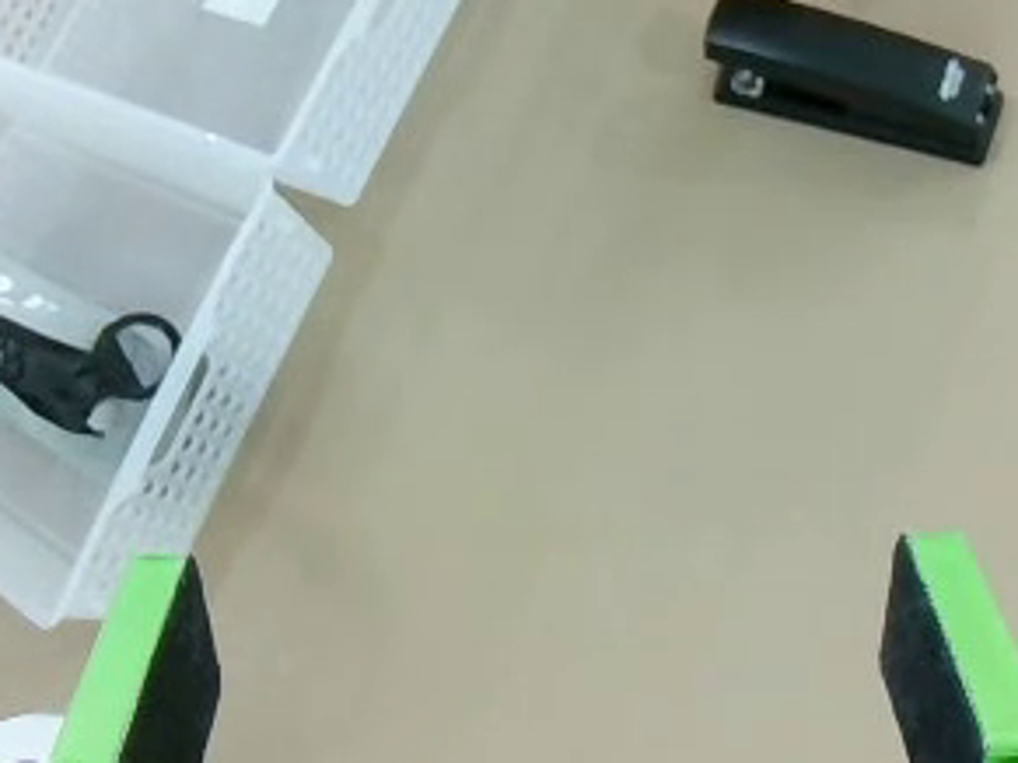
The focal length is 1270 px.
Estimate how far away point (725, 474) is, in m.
0.474
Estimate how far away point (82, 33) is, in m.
0.716
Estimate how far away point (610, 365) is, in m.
0.510
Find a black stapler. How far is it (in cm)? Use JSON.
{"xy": [795, 64], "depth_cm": 47.6}
